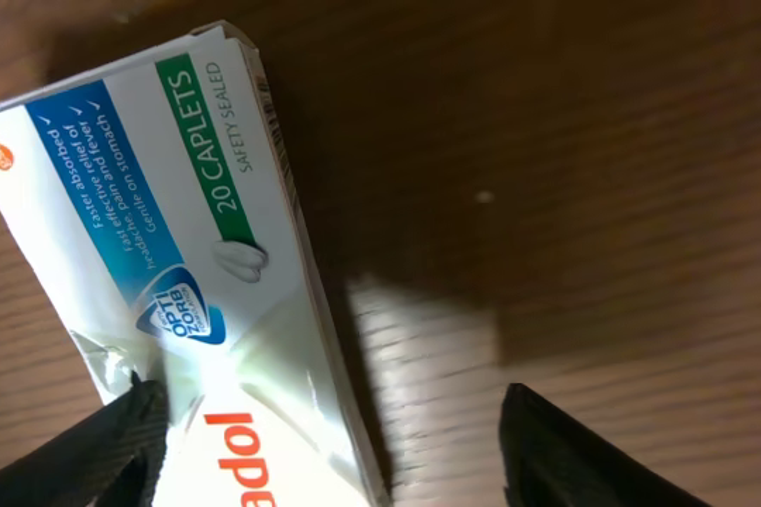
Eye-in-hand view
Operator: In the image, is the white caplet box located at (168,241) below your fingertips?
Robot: No.
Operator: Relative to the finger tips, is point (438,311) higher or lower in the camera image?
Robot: Higher.
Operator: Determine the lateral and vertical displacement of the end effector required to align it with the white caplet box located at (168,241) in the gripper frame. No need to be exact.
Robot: Left: 3 cm and up: 4 cm.
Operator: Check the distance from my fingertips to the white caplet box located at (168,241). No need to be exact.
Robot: Approximately 5 cm.
